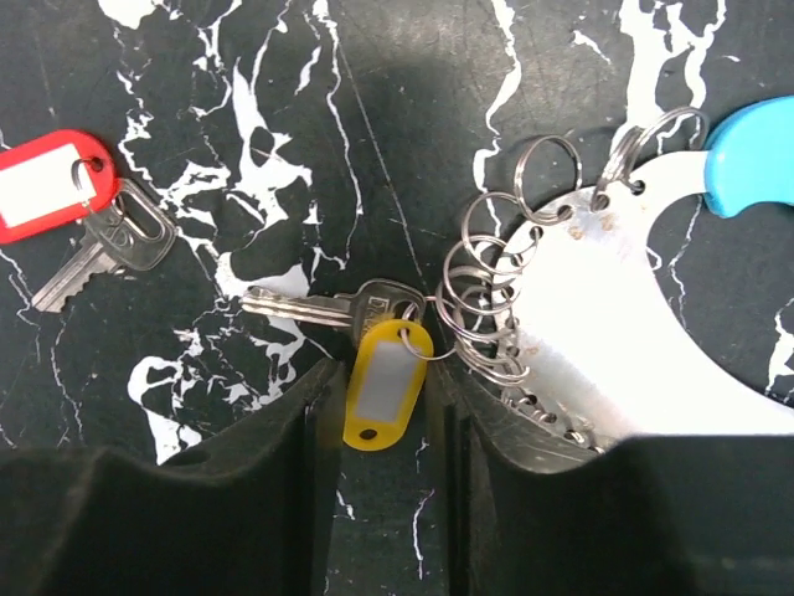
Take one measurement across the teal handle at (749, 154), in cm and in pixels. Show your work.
Physical size ≈ 2.5 cm
Edge pixels: (749, 107), (749, 205)
Size in the image = 205 - 107 = 98 px
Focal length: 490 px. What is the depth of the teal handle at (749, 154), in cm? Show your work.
Distance from the camera = focal length * physical size / size in the image = 490 * 2.5 / 98 = 12.5 cm
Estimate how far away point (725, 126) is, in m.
0.12
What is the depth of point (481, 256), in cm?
13.8
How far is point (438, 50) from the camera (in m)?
0.12
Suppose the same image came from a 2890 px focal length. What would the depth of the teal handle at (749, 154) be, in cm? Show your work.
Distance from the camera = focal length * physical size / size in the image = 2890 * 2.5 / 98 = 73.7 cm
